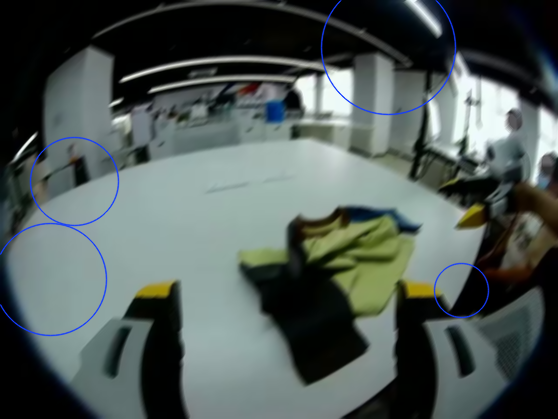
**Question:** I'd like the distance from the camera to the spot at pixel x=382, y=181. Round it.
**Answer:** 0.6 metres

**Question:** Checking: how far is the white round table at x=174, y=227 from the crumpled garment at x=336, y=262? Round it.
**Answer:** 0.3 metres

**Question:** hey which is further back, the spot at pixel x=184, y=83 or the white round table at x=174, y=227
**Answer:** the spot at pixel x=184, y=83

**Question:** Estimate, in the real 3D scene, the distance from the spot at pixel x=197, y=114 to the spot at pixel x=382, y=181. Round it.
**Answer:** 5.9 metres

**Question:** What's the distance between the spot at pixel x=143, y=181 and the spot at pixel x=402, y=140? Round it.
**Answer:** 5.2 metres

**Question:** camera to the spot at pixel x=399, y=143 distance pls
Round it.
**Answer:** 4.0 metres

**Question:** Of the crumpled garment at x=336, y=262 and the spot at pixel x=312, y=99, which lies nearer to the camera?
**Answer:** the crumpled garment at x=336, y=262

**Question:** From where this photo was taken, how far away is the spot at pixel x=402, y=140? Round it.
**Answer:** 3.9 metres

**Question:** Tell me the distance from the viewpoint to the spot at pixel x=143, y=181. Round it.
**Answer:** 0.6 metres

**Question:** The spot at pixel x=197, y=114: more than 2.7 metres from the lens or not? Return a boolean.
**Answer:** true

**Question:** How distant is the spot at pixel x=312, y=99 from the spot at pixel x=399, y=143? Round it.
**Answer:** 3.2 metres

